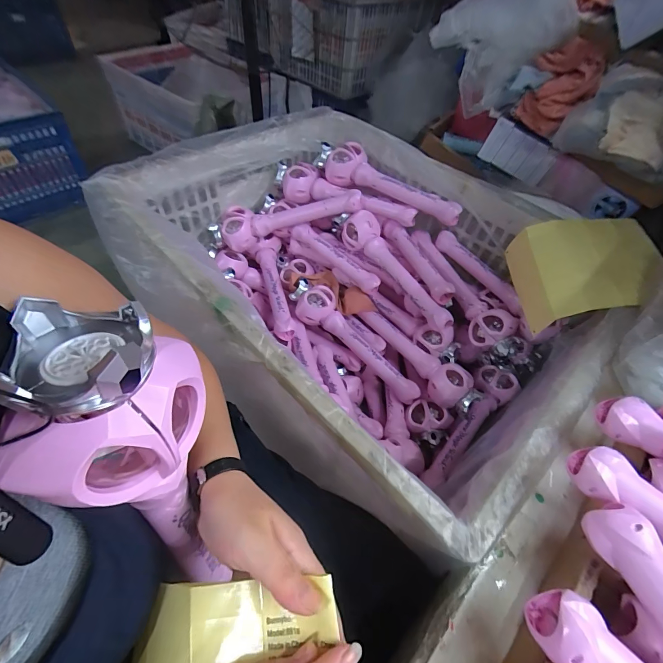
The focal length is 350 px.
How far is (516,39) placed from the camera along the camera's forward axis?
67.5 cm

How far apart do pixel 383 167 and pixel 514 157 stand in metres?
0.29

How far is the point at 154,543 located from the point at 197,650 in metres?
0.08

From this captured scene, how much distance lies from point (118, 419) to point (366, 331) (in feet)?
2.21

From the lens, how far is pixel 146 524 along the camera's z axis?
25.8cm

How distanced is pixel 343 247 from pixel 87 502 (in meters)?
0.76

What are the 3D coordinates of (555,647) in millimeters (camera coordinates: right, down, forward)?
(158, 223, 244)

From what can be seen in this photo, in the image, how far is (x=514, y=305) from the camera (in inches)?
28.97

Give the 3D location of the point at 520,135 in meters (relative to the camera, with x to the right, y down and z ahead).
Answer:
(0.399, -0.416, 0.733)

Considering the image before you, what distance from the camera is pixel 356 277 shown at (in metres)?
0.82

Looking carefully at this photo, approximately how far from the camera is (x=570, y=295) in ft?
1.94

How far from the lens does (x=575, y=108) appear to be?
2.080 feet

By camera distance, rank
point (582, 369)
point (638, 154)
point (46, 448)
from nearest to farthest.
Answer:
point (46, 448), point (582, 369), point (638, 154)

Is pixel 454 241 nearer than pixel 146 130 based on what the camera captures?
Yes

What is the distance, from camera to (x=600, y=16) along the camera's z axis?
648 mm

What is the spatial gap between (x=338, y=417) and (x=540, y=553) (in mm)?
248

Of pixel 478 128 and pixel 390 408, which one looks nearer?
pixel 390 408

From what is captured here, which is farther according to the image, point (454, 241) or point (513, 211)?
point (454, 241)

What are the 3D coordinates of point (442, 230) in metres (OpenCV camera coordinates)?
(0.271, -0.246, 0.843)

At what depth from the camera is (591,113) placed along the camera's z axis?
0.61 metres

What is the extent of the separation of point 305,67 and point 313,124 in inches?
42.19

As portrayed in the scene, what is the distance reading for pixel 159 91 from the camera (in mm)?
1551

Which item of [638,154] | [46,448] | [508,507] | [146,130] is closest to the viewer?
[46,448]
